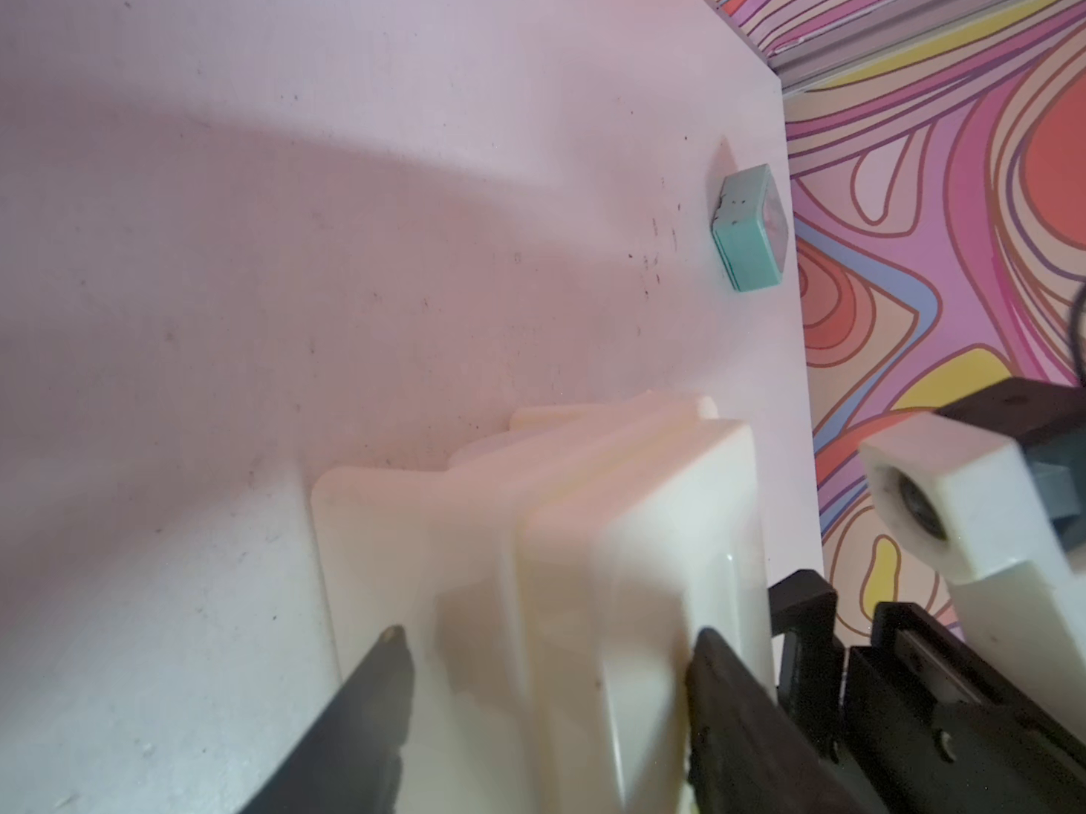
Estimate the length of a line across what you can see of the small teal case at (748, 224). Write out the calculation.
Real span: about 7.8 cm
Edges: (734, 173), (766, 286)
Span in pixels = sqrt((766 - 734)^2 + (286 - 173)^2) = 117 px
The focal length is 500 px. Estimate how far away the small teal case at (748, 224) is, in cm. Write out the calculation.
Distance = focal length * real span / span in pixels = 500 * 7.8 / 117 = 33.3 cm
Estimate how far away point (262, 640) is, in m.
0.12
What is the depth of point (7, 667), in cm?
8.8
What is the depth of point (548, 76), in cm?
21.3
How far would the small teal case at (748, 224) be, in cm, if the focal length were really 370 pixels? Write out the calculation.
Distance = focal length * real span / span in pixels = 370 * 7.8 / 117 = 24.7 cm
